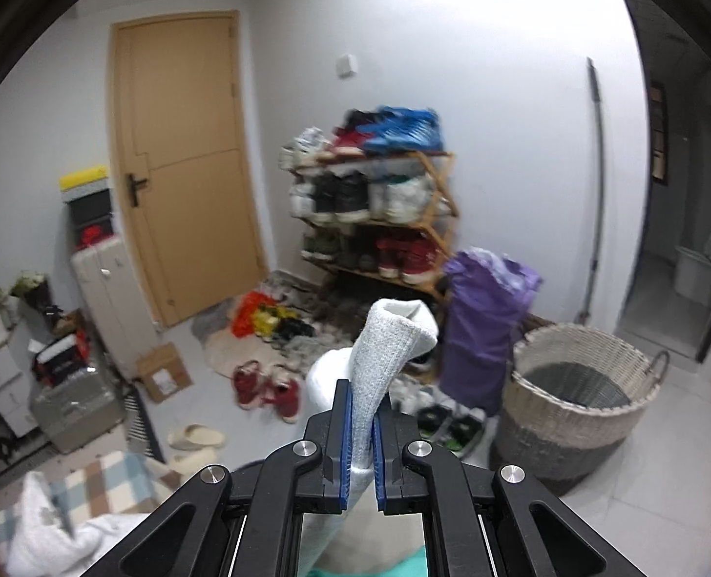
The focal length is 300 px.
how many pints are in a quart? there are 2 pints in a quart.
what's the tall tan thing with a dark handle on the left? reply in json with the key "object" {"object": "door"}
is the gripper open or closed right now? it's mostly closed, with its jaws pinched around a piece of whitish cloth.
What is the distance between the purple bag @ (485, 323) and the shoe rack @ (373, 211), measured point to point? approx 53.4 centimetres
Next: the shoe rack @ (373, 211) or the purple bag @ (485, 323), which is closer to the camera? It looks like the purple bag is nearer.
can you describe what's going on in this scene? a gripper is holding up a pale piece of fabric in a cluttered room with white walls and a tan door. there's a wooden rack full of shoes against the wall, with more footwear scattered on the floor. a purple bag and a big two-tone woven basket sit off to the right.
